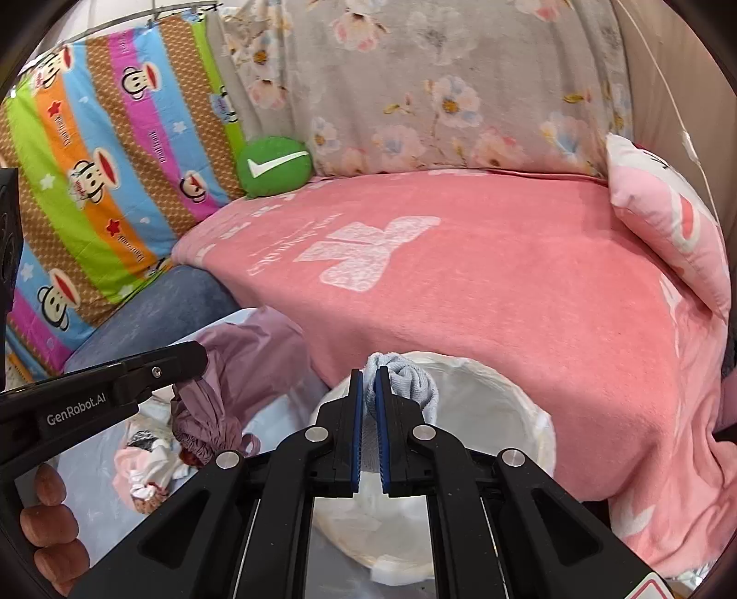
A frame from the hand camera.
* **viewer distance to pixel (x=476, y=181) (cm):** 69.8
* **depth at pixel (x=296, y=221) (cm):** 76.6
* **viewer distance to pixel (x=369, y=138) (cm):** 91.3
* **relative depth pixel (x=235, y=162) wrt pixel (x=318, y=388) (cm):** 53.5
* **pixel (x=478, y=148) depth (cm):** 72.9
* **pixel (x=561, y=118) depth (from camera) (cm):** 50.2
